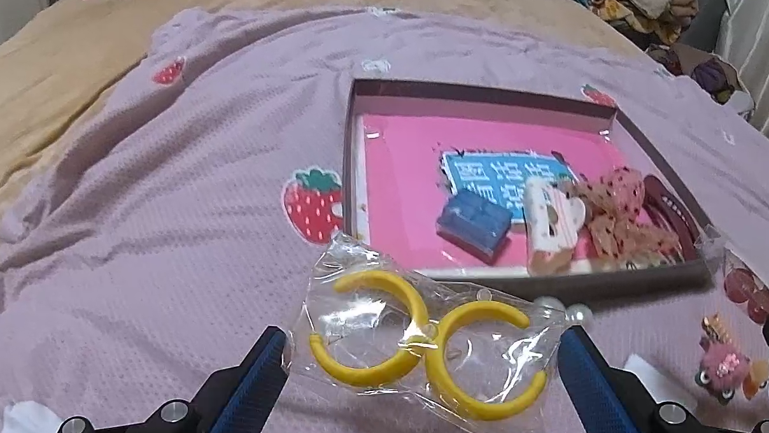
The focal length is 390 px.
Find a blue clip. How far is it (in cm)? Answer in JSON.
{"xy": [473, 224], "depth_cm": 25.1}
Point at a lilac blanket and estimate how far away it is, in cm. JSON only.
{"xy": [179, 183], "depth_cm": 26.0}
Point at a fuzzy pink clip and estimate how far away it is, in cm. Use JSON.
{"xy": [721, 374], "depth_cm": 20.1}
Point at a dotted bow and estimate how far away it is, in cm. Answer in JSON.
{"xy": [619, 207], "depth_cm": 28.6}
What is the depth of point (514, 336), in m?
0.113
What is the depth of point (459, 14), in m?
0.669
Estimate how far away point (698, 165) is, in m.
0.415
